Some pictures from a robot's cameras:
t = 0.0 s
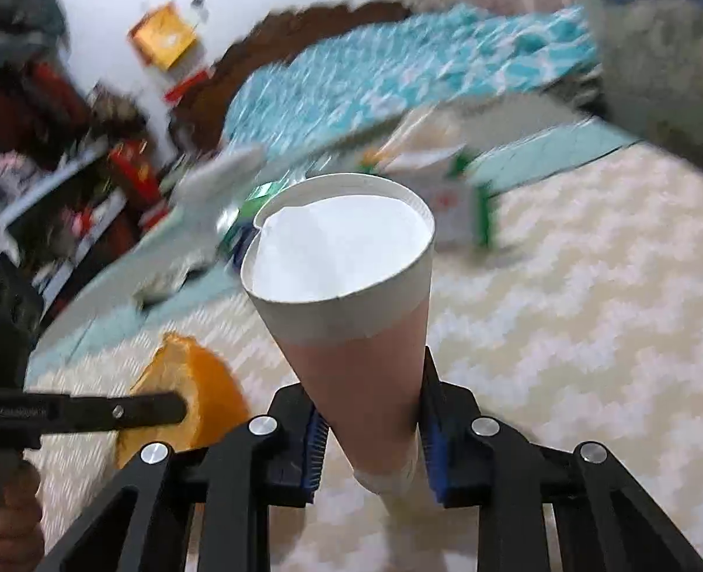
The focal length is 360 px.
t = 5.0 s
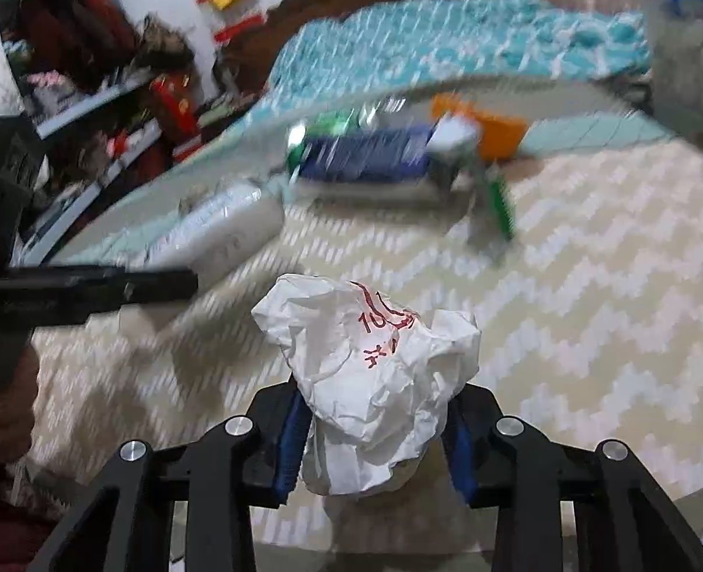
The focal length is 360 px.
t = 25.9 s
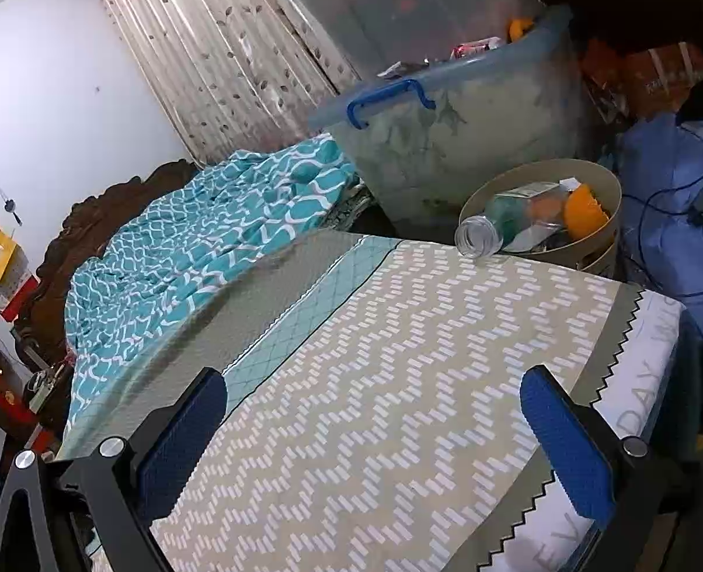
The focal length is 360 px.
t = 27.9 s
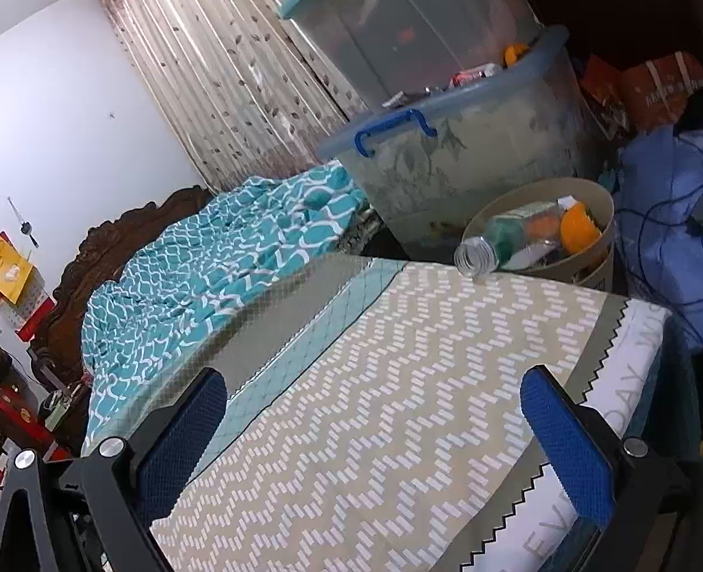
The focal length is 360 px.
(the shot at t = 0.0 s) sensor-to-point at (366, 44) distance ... 172.9cm.
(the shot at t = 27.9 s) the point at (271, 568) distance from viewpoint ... 21.6cm.
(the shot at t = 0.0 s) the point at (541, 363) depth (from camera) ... 14.5cm.
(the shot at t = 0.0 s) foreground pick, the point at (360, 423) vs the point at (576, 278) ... The point at (360, 423).
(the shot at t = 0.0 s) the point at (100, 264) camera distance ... 151.6cm.
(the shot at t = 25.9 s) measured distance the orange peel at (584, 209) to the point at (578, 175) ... 11.7cm.
